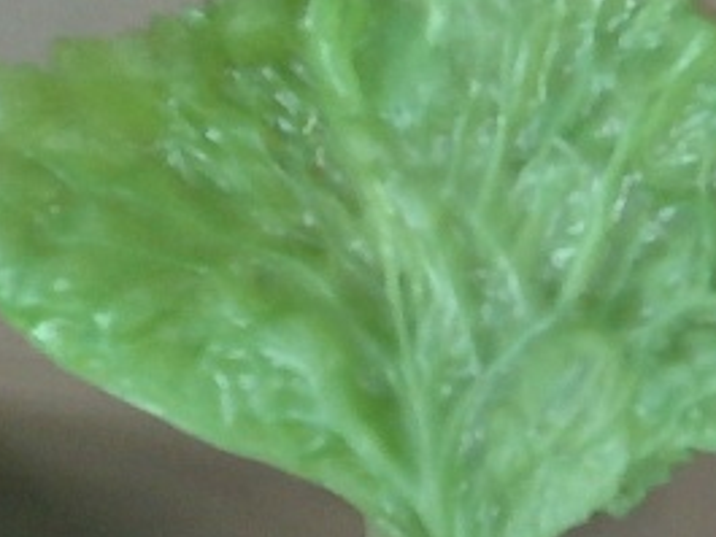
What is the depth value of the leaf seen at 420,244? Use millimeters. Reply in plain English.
Measured from the camera, the leaf seen at 420,244 is 137mm away.
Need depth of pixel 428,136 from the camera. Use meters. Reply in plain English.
The camera sees pixel 428,136 at a depth of 0.135m.
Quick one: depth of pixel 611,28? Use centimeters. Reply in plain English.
Pixel 611,28 lies at roughly 13.0cm from the camera.
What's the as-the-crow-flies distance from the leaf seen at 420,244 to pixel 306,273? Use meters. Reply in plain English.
The actual distance between the leaf seen at 420,244 and pixel 306,273 is close to 0.016m.
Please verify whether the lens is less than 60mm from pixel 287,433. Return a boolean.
false
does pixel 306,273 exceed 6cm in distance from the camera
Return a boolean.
true
